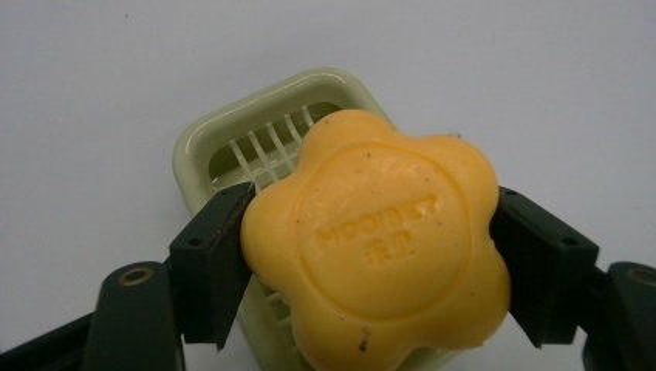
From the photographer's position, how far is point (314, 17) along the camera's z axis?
0.646ft

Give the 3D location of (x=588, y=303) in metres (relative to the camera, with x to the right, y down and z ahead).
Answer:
(0.051, 0.023, 0.065)

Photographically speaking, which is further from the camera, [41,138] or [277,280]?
[41,138]

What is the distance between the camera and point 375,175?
0.07 metres

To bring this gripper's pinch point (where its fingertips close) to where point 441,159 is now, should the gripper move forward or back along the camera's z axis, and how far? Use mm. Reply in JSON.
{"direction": "back", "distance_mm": 42}

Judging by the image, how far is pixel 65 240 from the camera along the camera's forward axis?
14.9 cm

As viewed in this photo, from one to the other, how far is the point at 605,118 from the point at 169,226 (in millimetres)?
227

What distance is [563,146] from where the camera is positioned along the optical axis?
170mm

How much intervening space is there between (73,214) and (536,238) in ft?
0.59

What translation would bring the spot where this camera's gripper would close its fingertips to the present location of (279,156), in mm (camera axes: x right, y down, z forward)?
(-31, -20, 36)

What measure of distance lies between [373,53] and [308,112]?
0.07m

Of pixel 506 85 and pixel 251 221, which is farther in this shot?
pixel 506 85

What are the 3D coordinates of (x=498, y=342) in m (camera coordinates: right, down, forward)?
(0.070, 0.064, 0.137)

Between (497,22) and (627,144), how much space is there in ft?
0.32

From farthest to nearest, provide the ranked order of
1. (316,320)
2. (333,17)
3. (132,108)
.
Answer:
(333,17) → (132,108) → (316,320)

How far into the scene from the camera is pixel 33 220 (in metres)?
0.15

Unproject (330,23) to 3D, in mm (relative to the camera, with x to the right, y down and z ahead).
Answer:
(1, -95, 195)

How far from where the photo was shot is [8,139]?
16.6 cm

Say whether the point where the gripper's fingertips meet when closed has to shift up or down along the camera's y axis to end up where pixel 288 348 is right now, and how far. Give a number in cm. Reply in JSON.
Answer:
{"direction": "down", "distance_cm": 4.7}

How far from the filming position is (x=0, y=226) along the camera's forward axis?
0.494 feet

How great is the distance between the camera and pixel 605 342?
6.1cm

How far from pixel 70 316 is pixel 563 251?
174mm

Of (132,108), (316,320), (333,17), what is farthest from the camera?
(333,17)

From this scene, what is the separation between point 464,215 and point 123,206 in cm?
15.0

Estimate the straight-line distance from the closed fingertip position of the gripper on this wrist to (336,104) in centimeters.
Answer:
5.7

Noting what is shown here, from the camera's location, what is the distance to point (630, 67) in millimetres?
188

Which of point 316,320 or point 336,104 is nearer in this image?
point 316,320
